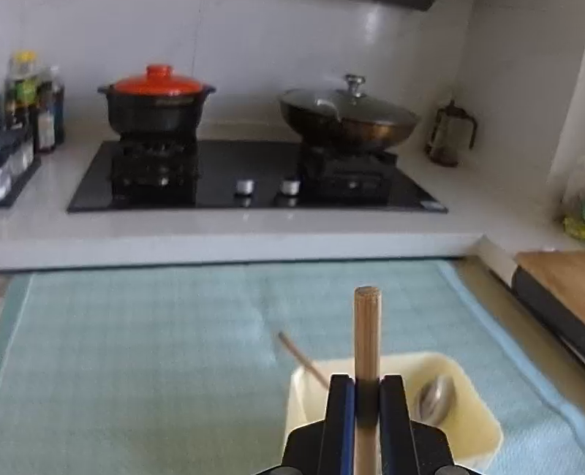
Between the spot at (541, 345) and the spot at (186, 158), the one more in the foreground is the spot at (541, 345).
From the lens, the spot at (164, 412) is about eighteen inches away.
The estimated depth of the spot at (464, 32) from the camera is forty-seven inches.
